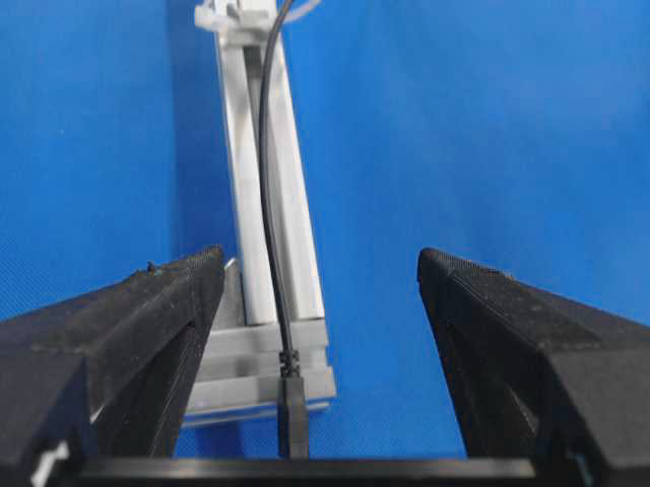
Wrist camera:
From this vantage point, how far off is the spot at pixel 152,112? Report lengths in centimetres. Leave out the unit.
30.3
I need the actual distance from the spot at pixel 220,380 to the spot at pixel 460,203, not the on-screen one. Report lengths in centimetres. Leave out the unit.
14.6
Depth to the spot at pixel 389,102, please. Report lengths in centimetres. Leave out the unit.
32.6
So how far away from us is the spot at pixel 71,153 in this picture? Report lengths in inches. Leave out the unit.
11.3
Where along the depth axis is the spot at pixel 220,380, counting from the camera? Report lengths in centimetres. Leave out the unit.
22.1
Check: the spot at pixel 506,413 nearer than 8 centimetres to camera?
Nope
